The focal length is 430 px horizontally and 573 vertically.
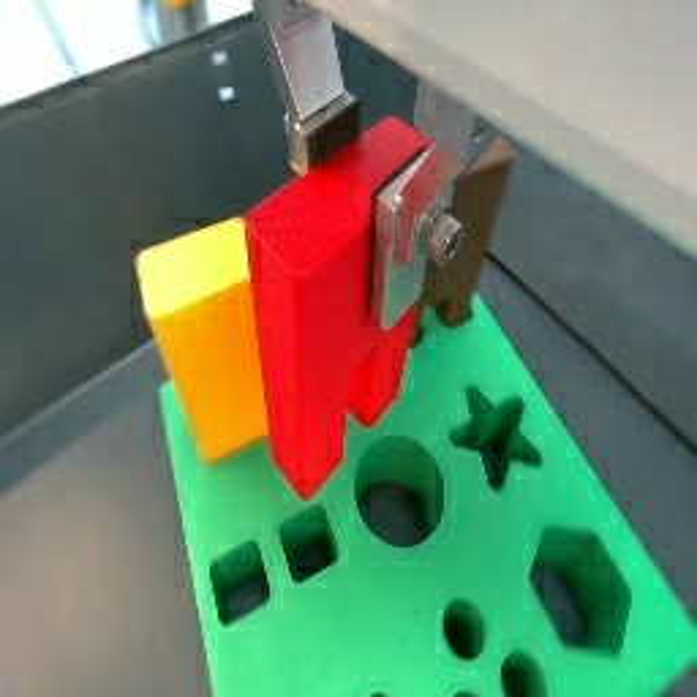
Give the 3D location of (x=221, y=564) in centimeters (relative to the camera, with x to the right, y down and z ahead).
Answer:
(-6.5, 8.9, 23.2)

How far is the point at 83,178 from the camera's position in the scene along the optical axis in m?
0.28

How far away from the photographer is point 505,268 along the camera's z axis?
398mm

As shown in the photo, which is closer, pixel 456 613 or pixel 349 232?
pixel 349 232

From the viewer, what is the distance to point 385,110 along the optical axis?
420 millimetres

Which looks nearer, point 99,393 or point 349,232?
point 349,232

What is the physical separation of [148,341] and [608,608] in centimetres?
34.8

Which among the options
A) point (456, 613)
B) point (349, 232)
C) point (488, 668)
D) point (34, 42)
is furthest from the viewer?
point (34, 42)

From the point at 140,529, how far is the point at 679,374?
39.8cm

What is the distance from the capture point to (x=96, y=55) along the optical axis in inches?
11.19

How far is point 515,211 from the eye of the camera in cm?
39.1

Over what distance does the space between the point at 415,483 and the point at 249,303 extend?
0.15 meters

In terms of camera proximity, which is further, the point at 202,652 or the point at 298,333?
the point at 202,652

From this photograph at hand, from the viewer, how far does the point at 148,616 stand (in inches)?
10.04

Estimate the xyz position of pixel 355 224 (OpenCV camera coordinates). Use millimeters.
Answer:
(4, -28, 126)

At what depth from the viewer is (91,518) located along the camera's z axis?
0.28 metres

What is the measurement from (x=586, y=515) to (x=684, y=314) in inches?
6.61

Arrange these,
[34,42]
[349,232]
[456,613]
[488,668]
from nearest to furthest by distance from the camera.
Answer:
[349,232]
[488,668]
[456,613]
[34,42]

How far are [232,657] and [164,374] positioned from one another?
0.610 feet

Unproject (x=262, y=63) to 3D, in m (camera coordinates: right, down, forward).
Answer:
(-0.061, -0.168, 0.333)

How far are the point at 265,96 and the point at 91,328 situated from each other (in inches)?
7.56

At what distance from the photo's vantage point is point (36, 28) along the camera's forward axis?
305mm

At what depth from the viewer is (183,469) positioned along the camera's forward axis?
0.25 meters
